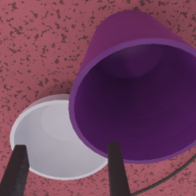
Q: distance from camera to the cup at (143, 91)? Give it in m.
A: approximately 0.228 m
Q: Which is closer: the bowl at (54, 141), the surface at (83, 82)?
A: the surface at (83, 82)
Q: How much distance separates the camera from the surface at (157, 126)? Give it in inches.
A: approximately 7.9 in
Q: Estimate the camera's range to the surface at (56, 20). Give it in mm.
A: approximately 216 mm
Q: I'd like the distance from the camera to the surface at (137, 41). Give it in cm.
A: approximately 14.1 cm
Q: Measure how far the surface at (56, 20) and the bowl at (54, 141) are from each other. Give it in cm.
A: approximately 11.3 cm
